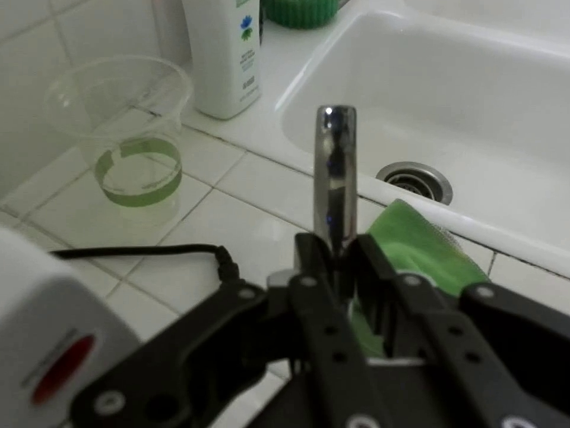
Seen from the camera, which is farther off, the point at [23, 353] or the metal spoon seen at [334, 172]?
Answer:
metal spoon seen at [334, 172]
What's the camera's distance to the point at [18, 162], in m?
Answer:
0.358
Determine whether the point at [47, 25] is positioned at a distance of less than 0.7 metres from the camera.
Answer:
Yes
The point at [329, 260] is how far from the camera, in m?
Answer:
0.165
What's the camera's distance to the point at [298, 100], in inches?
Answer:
19.8
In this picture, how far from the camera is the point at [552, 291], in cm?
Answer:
32.1
